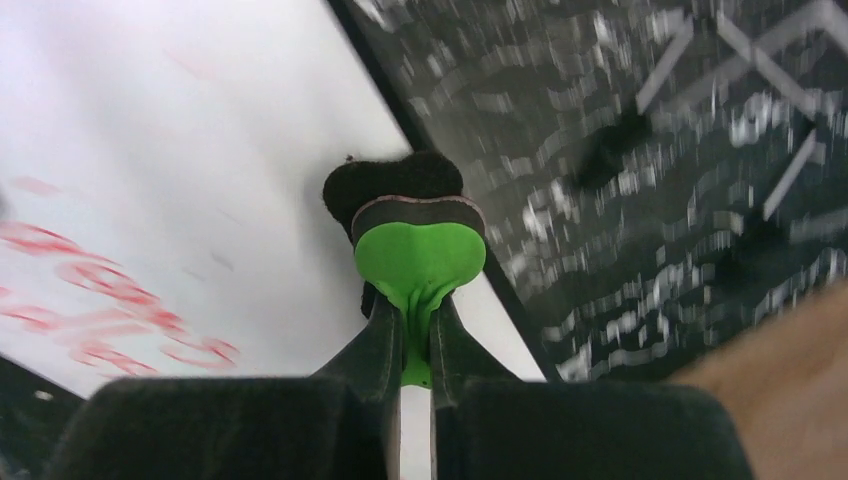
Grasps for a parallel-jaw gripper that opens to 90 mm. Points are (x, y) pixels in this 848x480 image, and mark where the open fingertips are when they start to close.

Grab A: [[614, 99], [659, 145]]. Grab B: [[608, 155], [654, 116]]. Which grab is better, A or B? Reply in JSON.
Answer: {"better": "A", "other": "finger_hits_object"}

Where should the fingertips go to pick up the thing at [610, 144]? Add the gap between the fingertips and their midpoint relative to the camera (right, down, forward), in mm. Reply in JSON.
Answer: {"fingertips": [[595, 122], [647, 171]], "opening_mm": 59, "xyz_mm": [152, -75, 332]}

